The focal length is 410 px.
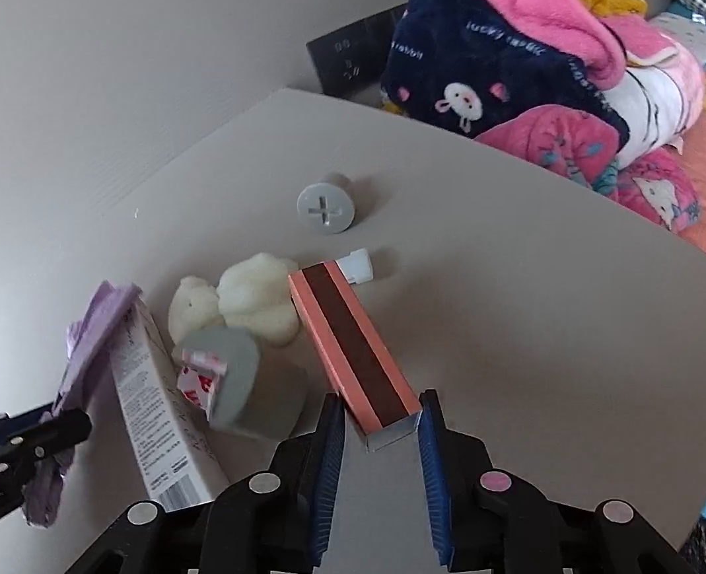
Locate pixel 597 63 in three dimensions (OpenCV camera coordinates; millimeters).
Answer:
(230, -222, 297)

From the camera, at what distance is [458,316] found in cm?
17.3

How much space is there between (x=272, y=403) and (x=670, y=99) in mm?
656

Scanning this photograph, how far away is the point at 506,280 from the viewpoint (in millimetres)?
177

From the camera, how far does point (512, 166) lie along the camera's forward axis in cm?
22.5

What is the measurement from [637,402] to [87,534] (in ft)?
0.891

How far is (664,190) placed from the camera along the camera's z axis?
0.392m

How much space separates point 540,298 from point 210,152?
335mm

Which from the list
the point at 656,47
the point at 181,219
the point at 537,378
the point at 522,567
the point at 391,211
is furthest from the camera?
the point at 656,47

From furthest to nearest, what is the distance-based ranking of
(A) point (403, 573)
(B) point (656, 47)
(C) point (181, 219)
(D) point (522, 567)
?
(B) point (656, 47), (C) point (181, 219), (A) point (403, 573), (D) point (522, 567)

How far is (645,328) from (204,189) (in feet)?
1.070

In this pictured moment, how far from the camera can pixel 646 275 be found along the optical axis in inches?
6.05

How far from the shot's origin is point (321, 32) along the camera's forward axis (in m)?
0.414

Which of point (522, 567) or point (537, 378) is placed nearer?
point (522, 567)

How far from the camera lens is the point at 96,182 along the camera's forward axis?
0.356 metres

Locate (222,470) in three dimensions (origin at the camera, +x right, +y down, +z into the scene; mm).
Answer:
(-57, 78, 155)

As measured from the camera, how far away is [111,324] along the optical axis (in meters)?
0.192

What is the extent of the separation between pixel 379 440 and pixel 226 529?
55 millimetres

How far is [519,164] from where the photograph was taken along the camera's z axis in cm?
22.5

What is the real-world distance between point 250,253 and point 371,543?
17.8 cm

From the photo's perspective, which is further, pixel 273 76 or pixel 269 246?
pixel 273 76

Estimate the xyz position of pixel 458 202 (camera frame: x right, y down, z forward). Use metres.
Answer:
(0.058, -0.048, 0.218)

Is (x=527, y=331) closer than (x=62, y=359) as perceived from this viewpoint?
Yes
